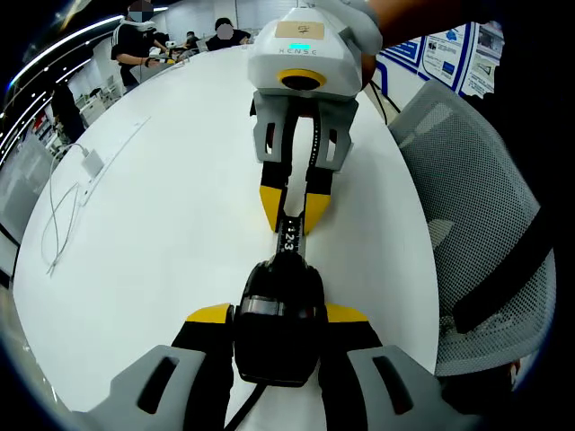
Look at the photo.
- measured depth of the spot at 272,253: 0.18 m
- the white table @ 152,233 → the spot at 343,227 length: 0.23 m
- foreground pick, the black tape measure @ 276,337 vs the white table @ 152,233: the black tape measure
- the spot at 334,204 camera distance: 0.22 m
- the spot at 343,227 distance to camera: 0.20 m
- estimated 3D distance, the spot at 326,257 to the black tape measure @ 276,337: 0.12 m
